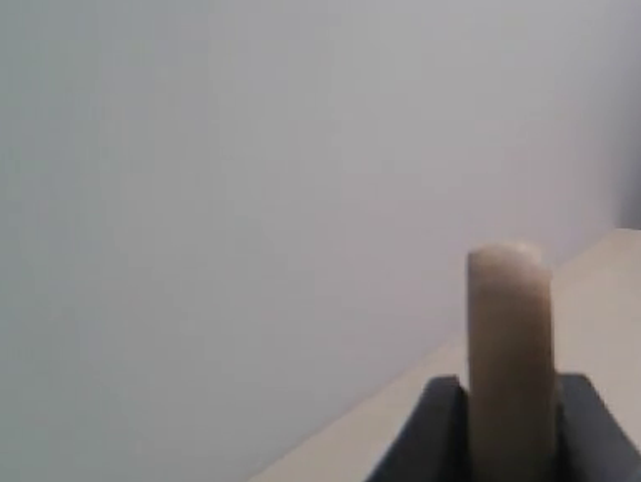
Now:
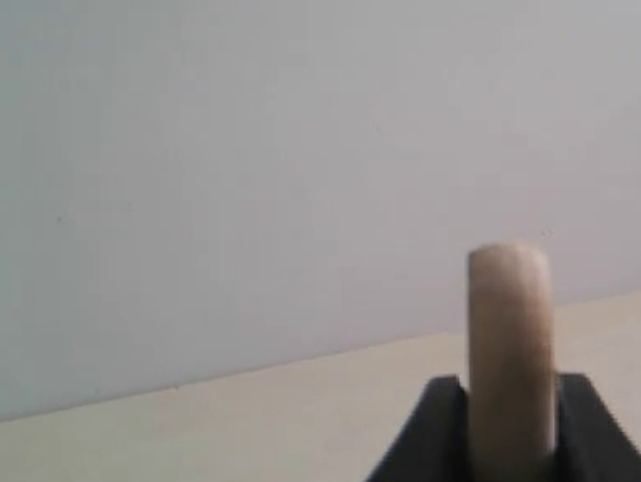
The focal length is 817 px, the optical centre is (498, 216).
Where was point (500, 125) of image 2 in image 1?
[377, 158]
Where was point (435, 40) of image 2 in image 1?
[294, 91]
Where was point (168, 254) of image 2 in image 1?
[100, 395]
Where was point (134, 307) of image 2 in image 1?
[80, 467]
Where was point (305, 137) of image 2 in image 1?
[201, 225]
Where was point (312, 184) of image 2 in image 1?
[222, 272]
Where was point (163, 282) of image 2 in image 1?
[103, 428]
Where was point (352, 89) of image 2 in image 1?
[231, 162]
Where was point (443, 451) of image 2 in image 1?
on the gripper
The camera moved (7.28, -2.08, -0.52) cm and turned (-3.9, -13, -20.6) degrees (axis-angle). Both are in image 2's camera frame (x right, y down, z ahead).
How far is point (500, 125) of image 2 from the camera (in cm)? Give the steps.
Match in image 1: (377, 158)
Lens distortion: small
With the camera's turn undone = (377, 158) rotated by (3.9, 13, 20.6) degrees = (598, 97)
Shift in x = 598 - 500 = 98 px
Pixels from centre = 598 - 498 = 100 px
Depth = (focal length * move right - pixels from centre * move ahead) / shift = (817 * 7.28 - 100 * (-0.52)) / 98 = (5947.76 - (-52)) / 98 = 5999.76 / 98 = 61.2 cm
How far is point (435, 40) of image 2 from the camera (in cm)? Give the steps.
Match in image 1: (294, 91)
Lens distortion: small
With the camera's turn undone = (294, 91) rotated by (3.9, 13, 20.6) degrees = (544, 7)
Shift in x = 544 - 435 = 109 px
Pixels from centre = 544 - 498 = 46 px
Depth = (focal length * move right - pixels from centre * move ahead) / shift = (817 * 7.28 - 46 * (-0.52)) / 109 = (5947.76 - (-23.92)) / 109 = 5971.68 / 109 = 54.8 cm
